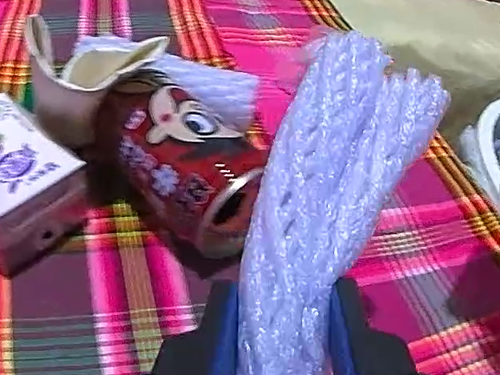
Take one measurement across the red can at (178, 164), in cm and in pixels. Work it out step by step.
True size: about 4.6 cm
Edge pixels: (149, 203), (216, 116)
Size in pixels = sqrt((216 - 149)^2 + (203 - 116)^2) = 110 px
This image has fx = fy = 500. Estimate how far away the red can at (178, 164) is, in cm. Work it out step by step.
Distance = focal length * true size / size in pixels = 500 * 4.6 / 110 = 20.9 cm
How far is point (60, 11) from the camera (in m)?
0.351
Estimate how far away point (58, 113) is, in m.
0.199
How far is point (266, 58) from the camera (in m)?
0.351
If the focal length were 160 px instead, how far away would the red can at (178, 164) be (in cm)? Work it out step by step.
Distance = focal length * true size / size in pixels = 160 * 4.6 / 110 = 6.7 cm
